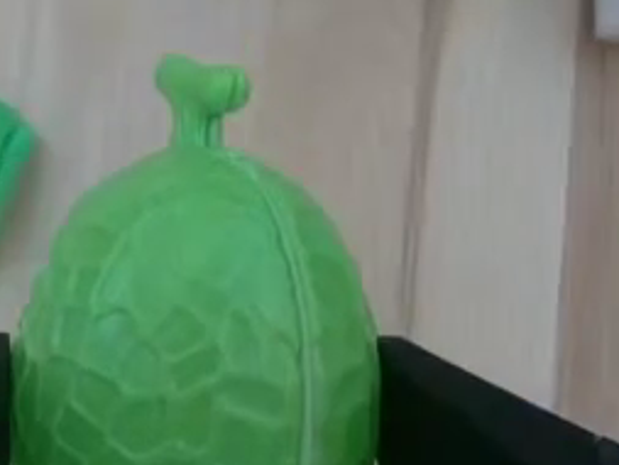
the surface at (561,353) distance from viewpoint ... 25.4 cm
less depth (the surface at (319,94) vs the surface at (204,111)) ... the surface at (204,111)
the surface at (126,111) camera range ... 24.0 cm
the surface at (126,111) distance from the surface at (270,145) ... 4.6 cm
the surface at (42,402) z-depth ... 8.8 cm
